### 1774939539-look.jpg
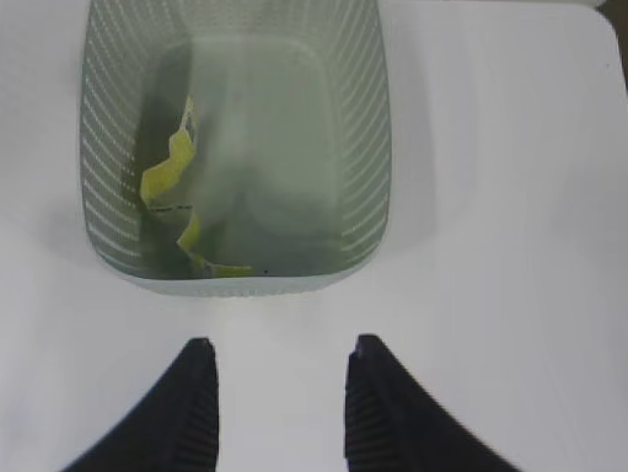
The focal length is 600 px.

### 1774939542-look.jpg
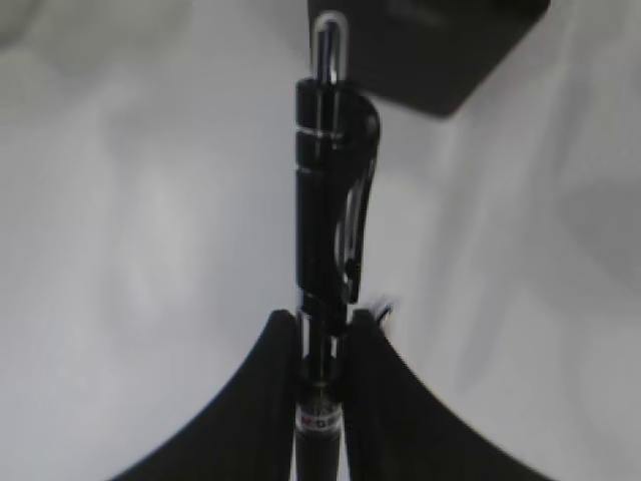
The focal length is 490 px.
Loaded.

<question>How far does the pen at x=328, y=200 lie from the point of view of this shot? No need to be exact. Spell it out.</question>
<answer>Three inches.</answer>
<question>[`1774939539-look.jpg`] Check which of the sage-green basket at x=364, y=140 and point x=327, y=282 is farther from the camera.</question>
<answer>The sage-green basket at x=364, y=140.</answer>
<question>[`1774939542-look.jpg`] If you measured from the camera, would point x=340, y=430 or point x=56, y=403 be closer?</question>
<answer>Point x=340, y=430.</answer>
